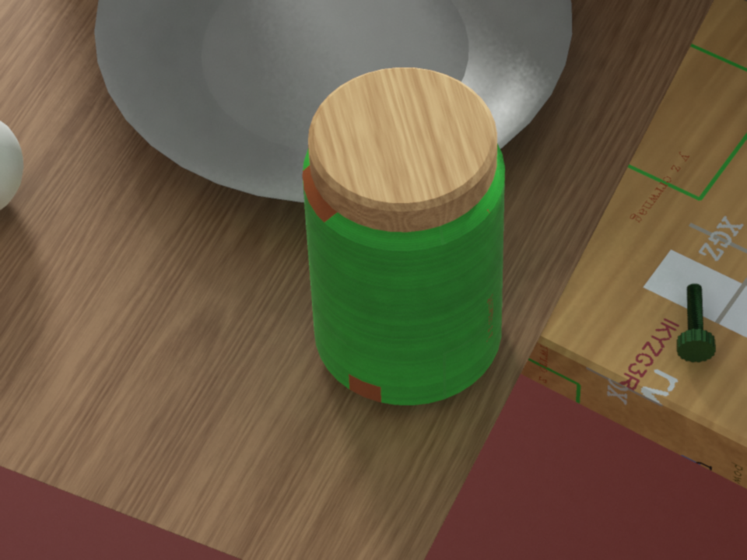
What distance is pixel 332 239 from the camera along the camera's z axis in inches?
35.00

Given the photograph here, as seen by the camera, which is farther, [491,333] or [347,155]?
[491,333]

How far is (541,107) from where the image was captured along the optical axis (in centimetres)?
101.4

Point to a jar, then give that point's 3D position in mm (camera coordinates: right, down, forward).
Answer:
(405,235), at (11, -15, 877)

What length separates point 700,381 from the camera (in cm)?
96.1

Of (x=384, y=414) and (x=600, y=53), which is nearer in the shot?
(x=384, y=414)

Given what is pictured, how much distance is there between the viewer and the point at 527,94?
1024 mm

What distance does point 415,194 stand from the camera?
86.7cm

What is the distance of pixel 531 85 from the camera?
1026 mm

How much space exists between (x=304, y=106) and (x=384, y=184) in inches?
7.08

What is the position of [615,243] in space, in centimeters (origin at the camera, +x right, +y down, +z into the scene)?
(9.3, -1.4, 100.2)

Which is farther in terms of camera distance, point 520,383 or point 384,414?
point 520,383

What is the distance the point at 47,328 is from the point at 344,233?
0.16m

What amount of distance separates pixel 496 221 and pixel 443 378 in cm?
7.3

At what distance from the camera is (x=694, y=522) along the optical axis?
1629 mm

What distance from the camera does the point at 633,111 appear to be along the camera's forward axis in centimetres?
104.2

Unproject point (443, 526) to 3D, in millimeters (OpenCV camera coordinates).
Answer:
(44, 155, 1632)

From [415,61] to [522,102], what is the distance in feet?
0.19
